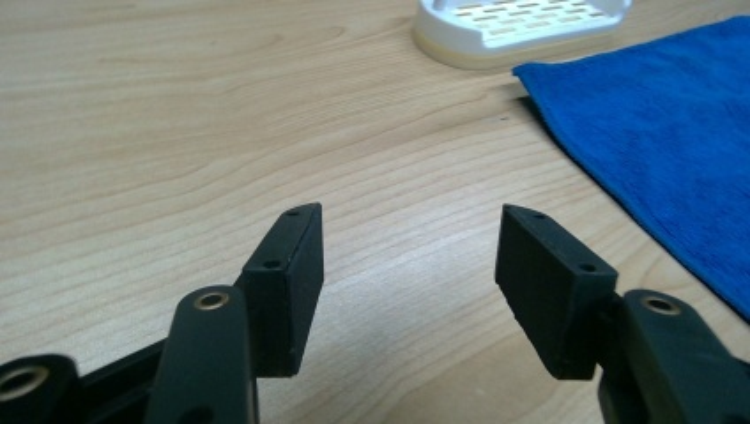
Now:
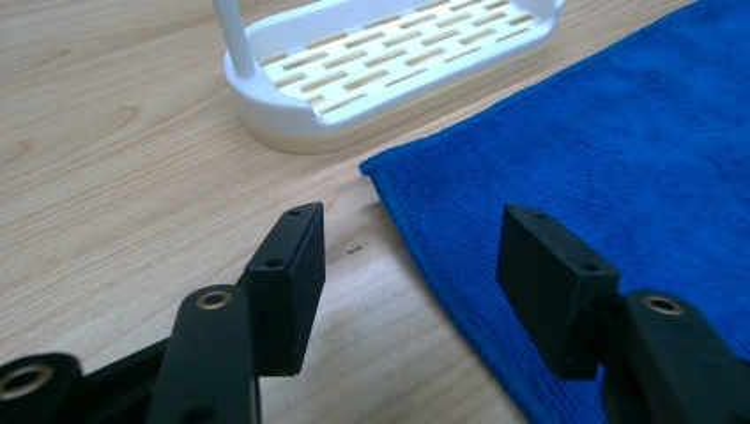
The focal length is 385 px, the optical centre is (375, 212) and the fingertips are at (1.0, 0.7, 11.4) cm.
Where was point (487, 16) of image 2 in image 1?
[574, 9]
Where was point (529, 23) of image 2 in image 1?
[603, 17]
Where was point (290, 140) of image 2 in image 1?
[457, 55]
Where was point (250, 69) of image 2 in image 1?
[442, 5]
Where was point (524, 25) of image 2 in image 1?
[599, 17]
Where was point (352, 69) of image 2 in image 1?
[492, 24]
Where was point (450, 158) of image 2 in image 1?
[559, 80]
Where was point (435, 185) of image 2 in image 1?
[552, 92]
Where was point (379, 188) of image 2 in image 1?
[524, 83]
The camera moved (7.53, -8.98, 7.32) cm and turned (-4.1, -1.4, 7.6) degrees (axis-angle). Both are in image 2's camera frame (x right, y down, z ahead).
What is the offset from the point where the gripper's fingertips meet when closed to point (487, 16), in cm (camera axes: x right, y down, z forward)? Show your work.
In image 1: (574, 9)
Lens distortion: small
With the camera's turn undone = (574, 9) rotated by (4.1, 1.4, -7.6) degrees = (563, -58)
Parallax in x = 563 - 487 = 76 px
Pixels from centre = 563 - 375 = 188 px
Depth = (focal length * move right - pixels from centre * move ahead) / parallax = (385 * 7.53 - 188 * 7.32) / 76 = (2899.05 - 1376.16) / 76 = 1522.89 / 76 = 20.0 cm
Right of the camera = (x - centre x) * depth / focal length = (487 - 375) * 20.0 / 385 = 5.8 cm
Down from the camera = (y - centre y) * depth / focal length = (16 - 212) * 20.0 / 385 = -10.2 cm
Offset = (right, down, depth) - fingertips = (5.8, -10.2, 20.0) - (1.0, 0.7, 11.4) = (4.8, -10.9, 8.6) cm
Between the fingers? no
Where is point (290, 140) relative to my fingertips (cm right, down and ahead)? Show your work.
In image 1: (457, 55)
Lens distortion: small
With the camera's turn undone = (457, 55) rotated by (4.1, 1.4, -7.6) degrees = (446, 10)
Parallax in x = 446 - 290 = 156 px
Pixels from centre = 446 - 375 = 71 px
Depth = (focal length * move right - pixels from centre * move ahead) / parallax = (385 * 7.53 - 71 * 7.32) / 156 = (2899.05 - 519.72) / 156 = 2379.33 / 156 = 15.3 cm
Right of the camera = (x - centre x) * depth / focal length = (290 - 375) * 15.3 / 385 = -3.4 cm
Down from the camera = (y - centre y) * depth / focal length = (140 - 212) * 15.3 / 385 = -2.9 cm
Offset = (right, down, depth) - fingertips = (-3.4, -2.9, 15.3) - (1.0, 0.7, 11.4) = (-4.4, -3.6, 3.9) cm
Between the fingers? no
